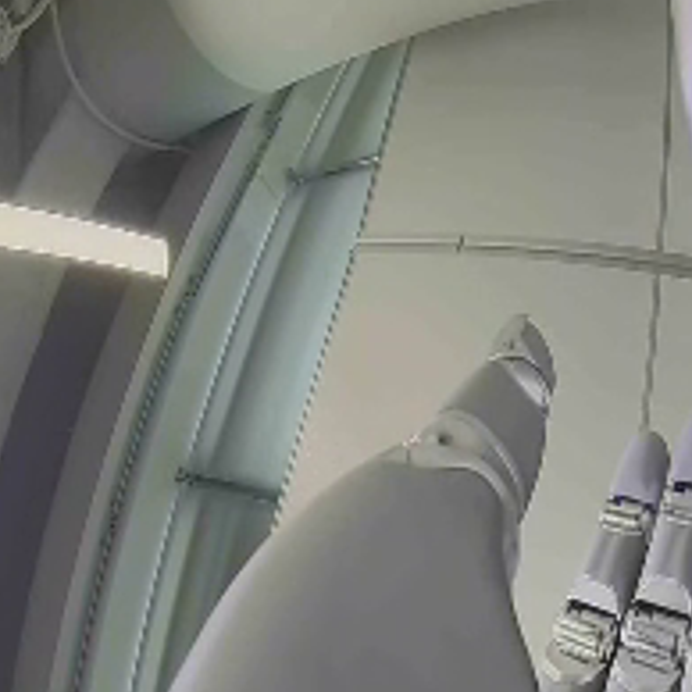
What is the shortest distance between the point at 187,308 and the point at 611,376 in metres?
1.750

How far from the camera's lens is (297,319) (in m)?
2.085

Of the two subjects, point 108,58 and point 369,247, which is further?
point 108,58

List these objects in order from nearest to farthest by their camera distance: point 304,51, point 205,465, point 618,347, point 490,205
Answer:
point 618,347, point 490,205, point 304,51, point 205,465

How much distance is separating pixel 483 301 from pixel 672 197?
51.8cm

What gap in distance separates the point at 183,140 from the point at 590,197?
191.7 cm

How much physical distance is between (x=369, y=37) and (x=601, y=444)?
1.339m

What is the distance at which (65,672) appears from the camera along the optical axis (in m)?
1.566

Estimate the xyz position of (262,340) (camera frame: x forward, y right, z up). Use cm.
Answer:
(221.5, -37.4, 2.7)

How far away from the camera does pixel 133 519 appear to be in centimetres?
190.9

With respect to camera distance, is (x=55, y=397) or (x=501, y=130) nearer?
(x=501, y=130)

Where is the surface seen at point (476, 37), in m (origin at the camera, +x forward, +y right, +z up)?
(1.602, 0.398, 0.890)

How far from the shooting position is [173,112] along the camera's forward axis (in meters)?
2.082

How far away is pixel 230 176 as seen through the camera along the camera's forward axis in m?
2.225

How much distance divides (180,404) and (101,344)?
0.418 meters

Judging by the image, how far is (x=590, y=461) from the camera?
884 mm

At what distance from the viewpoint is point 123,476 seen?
6.264ft

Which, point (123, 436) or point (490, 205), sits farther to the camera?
point (123, 436)

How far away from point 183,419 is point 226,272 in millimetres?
562

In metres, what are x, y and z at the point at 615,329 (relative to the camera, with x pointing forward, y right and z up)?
(0.961, 0.580, 0.054)

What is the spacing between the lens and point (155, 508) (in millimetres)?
1995

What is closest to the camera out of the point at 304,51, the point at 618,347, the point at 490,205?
the point at 618,347

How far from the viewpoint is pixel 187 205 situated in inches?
85.29
